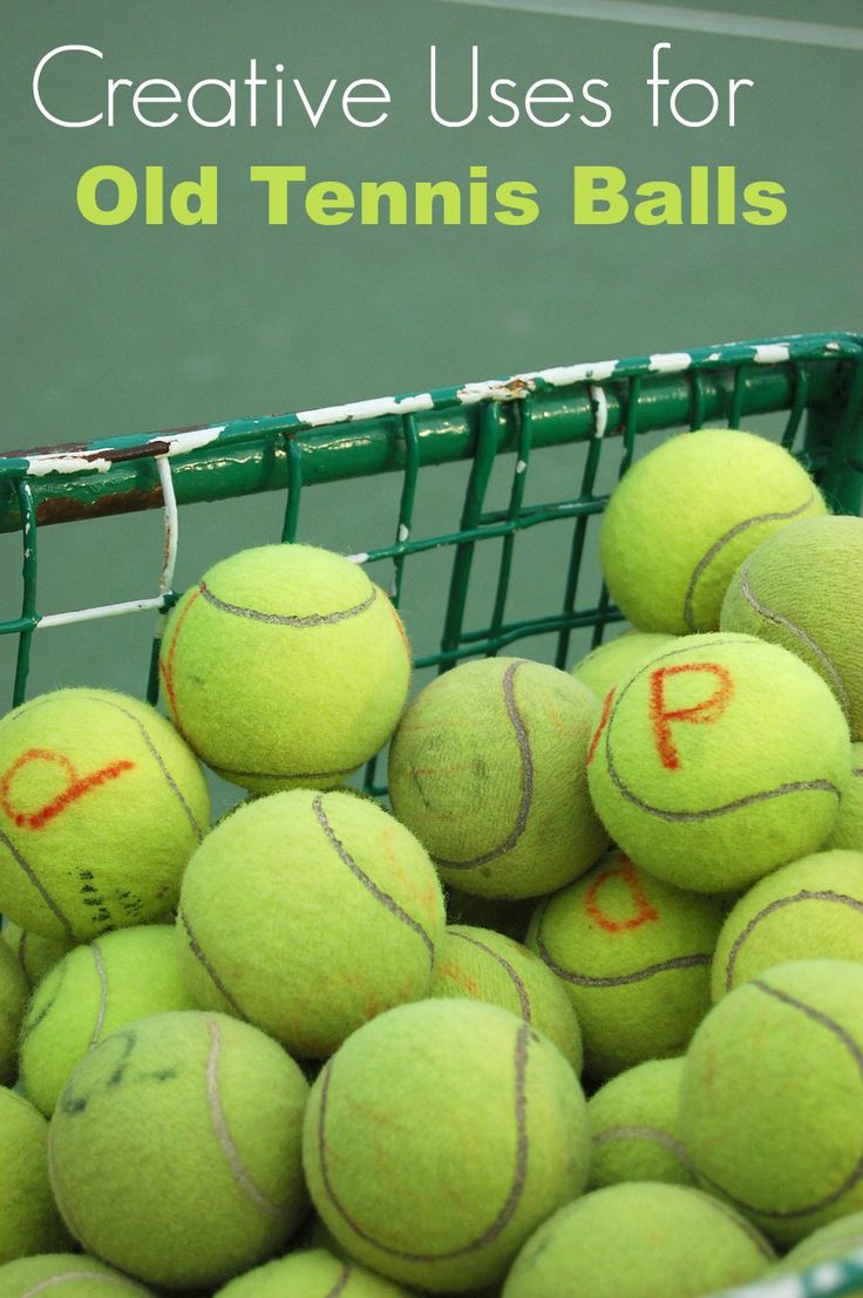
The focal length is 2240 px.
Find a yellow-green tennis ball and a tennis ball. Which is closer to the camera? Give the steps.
Yellow-green tennis ball: at (308, 917), depth ≈ 55.4 cm
Tennis ball: at (442, 1141), depth ≈ 49.4 cm
Depths: 49.4 < 55.4
Closer: tennis ball
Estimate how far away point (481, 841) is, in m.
0.637
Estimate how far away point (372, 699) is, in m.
0.636
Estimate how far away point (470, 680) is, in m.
0.657
